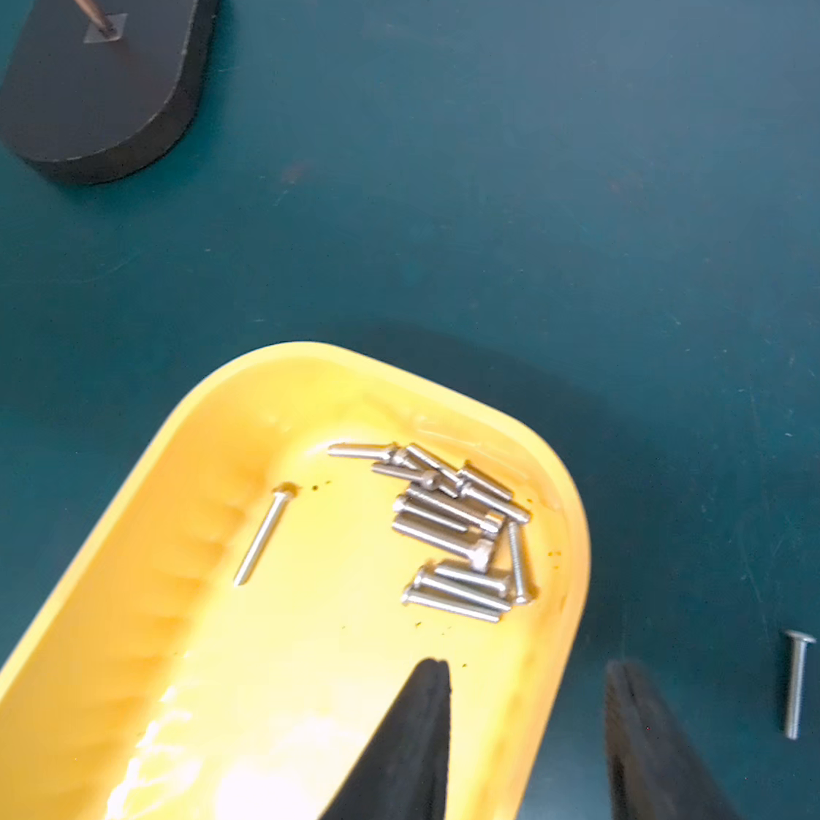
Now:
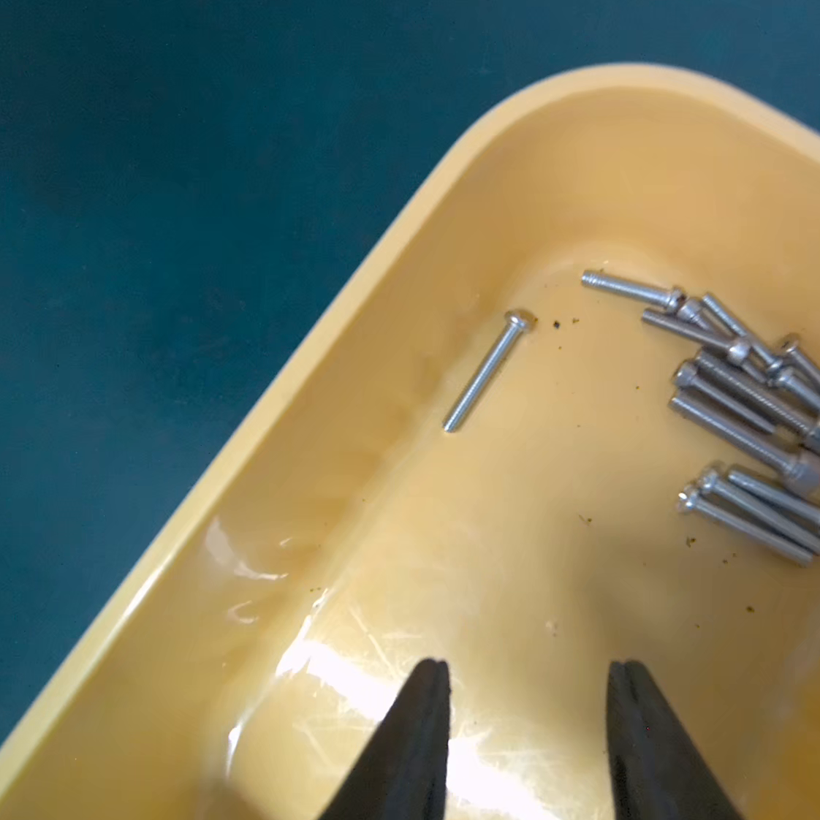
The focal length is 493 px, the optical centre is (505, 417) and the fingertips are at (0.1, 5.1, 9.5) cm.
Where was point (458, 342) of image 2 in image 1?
[235, 518]
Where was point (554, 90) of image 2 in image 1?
[234, 368]
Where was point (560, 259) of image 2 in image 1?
[309, 443]
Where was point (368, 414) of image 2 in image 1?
[152, 590]
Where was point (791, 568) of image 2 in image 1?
[489, 626]
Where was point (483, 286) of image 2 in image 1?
[242, 479]
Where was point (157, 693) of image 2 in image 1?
out of view
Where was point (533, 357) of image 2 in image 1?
[299, 515]
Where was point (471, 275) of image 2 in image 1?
[222, 477]
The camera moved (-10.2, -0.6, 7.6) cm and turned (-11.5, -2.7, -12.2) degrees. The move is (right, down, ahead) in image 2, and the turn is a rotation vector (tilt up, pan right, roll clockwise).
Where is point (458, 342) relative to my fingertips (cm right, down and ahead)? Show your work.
Same point in image 1: (235, 518)
Lens distortion: small
With the camera's turn undone = (235, 518) rotated by (11.5, 2.7, 12.2) degrees = (262, 363)
Disparity in x = 262 - 458 = -196 px
Pixels from centre = 262 - 505 = -243 px
Depth = (focal length × move right - pixels from centre × move ahead) / disparity = (493 × (-10.2) - (-243) × 7.6) / (-196) = (-5028.6 - (-1846.8)) / (-196) = -3181.8 / (-196) = 16.2 cm
Right of the camera ≈ -1.5 cm
Down from the camera ≈ -2.3 cm
Offset = (right, down, depth) - fingertips = (-1.5, -2.3, 16.2) - (0.1, 5.1, 9.5) = (-1.6, -7.4, 6.7) cm
Would the fingertips close on that exact spot? no
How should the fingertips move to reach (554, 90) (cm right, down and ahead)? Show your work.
Same point in image 1: (234, 368)
Lens distortion: small
With the camera's turn undone = (234, 368) rotated by (11.5, 2.7, 12.2) degrees = (278, 211)
Disparity in x = 278 - 554 = -276 px
Pixels from centre = 278 - 505 = -227 px
Depth = (focal length × move right - pixels from centre × move ahead) / disparity = (493 × (-10.2) - (-227) × 7.6) / (-276) = (-5028.6 - (-1725.2)) / (-276) = -3303.4 / (-276) = 12.0 cm
Right of the camera ≈ 1.2 cm
Down from the camera ≈ -7.4 cm
Offset = (right, down, depth) - fingertips = (1.2, -7.4, 12.0) - (0.1, 5.1, 9.5) = (1.1, -12.5, 2.5) cm
Would the fingertips close on that exact spot? no
